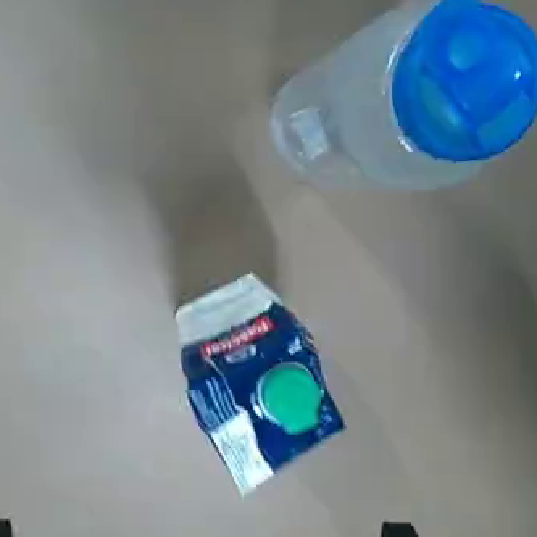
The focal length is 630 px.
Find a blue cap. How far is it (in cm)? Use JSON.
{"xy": [468, 81], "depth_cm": 25.3}
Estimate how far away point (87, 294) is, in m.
0.51
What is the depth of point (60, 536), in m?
0.56
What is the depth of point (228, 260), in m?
0.51
